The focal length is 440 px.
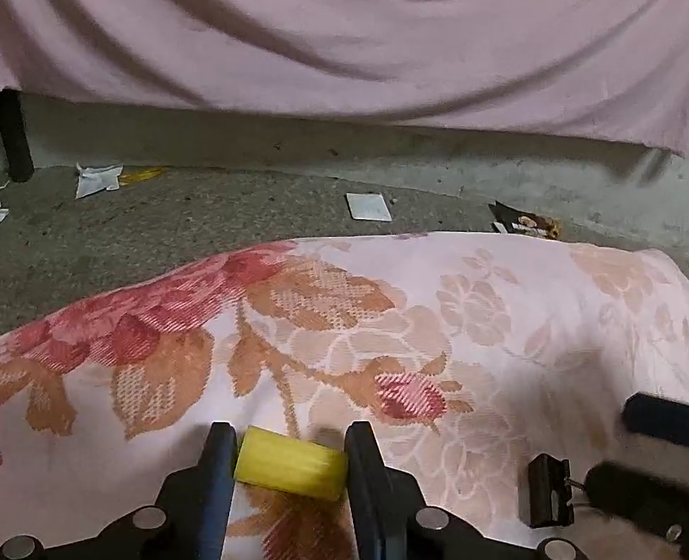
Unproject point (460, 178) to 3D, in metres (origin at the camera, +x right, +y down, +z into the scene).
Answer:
(0.308, -0.269, 1.103)

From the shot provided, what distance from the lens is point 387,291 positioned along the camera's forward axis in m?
0.16

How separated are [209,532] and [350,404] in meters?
0.07

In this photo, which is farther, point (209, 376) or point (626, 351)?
point (626, 351)

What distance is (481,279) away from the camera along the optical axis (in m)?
0.18

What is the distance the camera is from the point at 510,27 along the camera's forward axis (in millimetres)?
743

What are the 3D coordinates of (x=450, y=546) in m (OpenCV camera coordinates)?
(0.020, 0.044, 0.063)

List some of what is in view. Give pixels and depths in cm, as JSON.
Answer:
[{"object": "wrapper", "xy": [524, 219], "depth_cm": 115.6}, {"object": "small yellow ribbed cylinder", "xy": [290, 473], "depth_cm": 10.0}, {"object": "floral bedspread", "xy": [496, 329], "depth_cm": 16.3}, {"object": "black binder clip", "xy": [546, 489], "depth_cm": 11.9}]

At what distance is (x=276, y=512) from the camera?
100 mm

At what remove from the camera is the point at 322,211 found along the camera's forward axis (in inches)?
38.80

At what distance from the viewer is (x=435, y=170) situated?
3.545 feet

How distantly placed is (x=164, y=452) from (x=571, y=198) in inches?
51.45

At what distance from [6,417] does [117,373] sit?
42 millimetres

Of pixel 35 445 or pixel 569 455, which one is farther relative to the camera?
pixel 569 455

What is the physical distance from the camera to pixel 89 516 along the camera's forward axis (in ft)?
0.28

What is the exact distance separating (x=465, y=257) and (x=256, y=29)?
0.71 m

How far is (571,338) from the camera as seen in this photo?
0.17m

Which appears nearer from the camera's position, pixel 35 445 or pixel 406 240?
pixel 35 445
